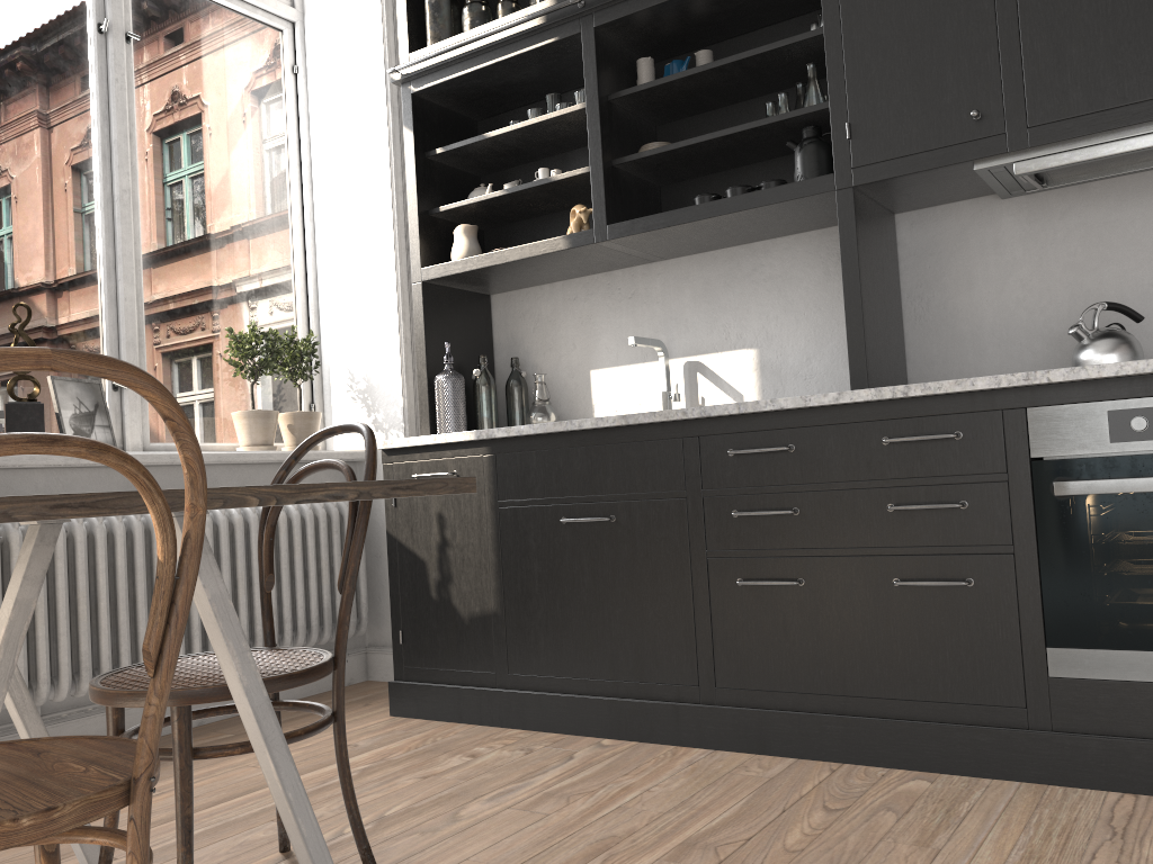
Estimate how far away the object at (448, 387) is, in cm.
361.0
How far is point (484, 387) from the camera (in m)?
3.629
